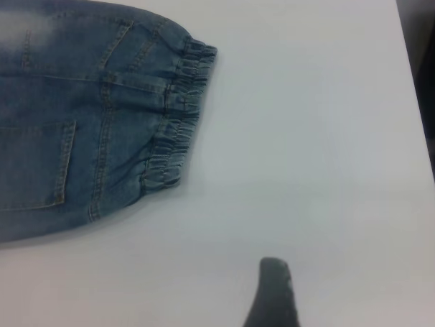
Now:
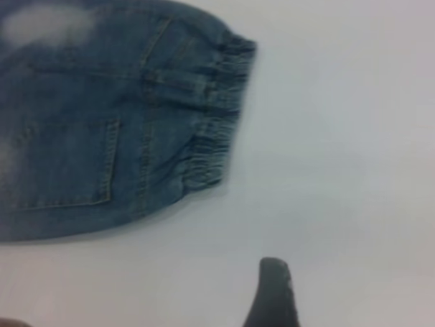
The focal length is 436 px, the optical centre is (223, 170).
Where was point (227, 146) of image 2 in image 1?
[186, 147]
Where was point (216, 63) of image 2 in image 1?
[176, 67]
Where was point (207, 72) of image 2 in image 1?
[167, 76]
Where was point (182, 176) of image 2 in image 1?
[140, 176]
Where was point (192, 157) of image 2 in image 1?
[151, 157]
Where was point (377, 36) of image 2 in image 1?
[332, 44]
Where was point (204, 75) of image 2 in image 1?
[163, 79]
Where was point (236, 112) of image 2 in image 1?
[195, 114]
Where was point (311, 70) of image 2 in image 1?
[270, 76]
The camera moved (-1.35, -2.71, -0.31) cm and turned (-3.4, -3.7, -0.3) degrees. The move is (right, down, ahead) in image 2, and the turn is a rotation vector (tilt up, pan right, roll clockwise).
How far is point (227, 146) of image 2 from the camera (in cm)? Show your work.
In image 1: (186, 147)
Lens distortion: small
Corrected for the turn = (186, 147) rotated by (3.4, 3.7, 0.3) degrees = (214, 121)
Disparity in y = 121 - 146 = -25 px
Pixels from centre = 121 - 170 = -49 px
Depth = (focal length * move down - pixels from centre * move ahead) / disparity = (436 * (-2.71) - (-49) * (-0.31)) / (-25) = (-1181.56 - 15.19) / (-25) = -1196.75 / (-25) = 47.9 cm
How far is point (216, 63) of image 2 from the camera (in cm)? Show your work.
In image 1: (176, 67)
Lens distortion: small
Corrected for the turn = (176, 67) rotated by (3.4, 3.7, 0.3) degrees = (204, 40)
Disparity in y = 40 - 63 = -23 px
Pixels from centre = 40 - 170 = -130 px
Depth = (focal length * move down - pixels from centre * move ahead) / disparity = (436 * (-2.71) - (-130) * (-0.31)) / (-23) = (-1181.56 - 40.3) / (-23) = -1221.86 / (-23) = 53.1 cm
